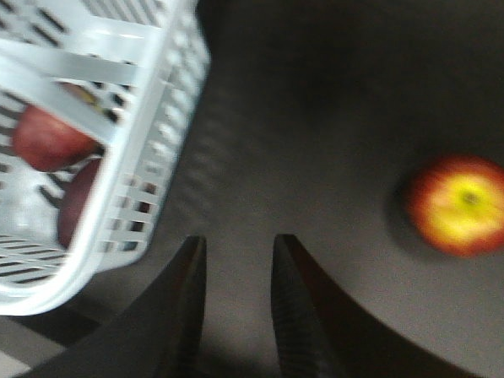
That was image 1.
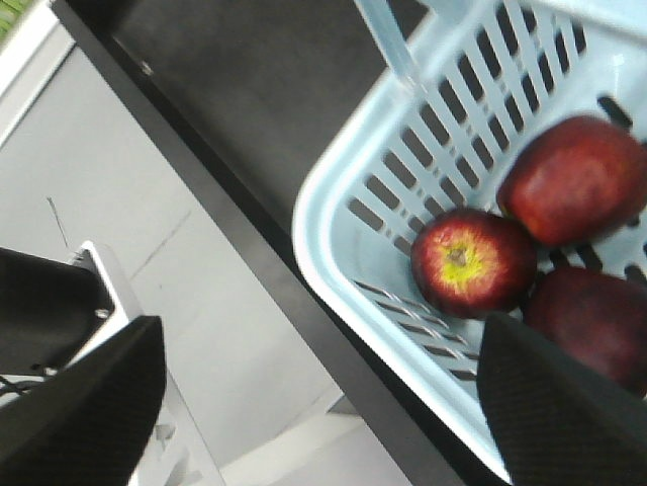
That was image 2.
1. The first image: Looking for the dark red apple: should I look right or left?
left
